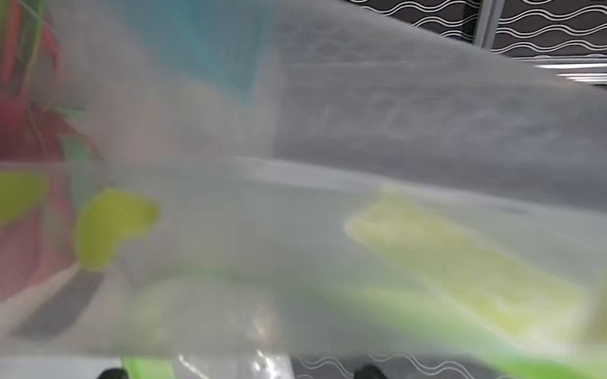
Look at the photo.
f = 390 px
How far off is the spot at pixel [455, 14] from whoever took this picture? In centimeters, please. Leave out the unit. 76.6
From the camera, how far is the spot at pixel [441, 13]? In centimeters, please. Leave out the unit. 76.5
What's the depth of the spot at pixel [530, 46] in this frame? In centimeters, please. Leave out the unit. 81.4
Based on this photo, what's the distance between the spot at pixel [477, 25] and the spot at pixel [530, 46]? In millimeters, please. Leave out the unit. 136
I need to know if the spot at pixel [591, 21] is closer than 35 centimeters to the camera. no
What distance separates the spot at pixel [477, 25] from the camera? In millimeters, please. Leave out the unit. 753
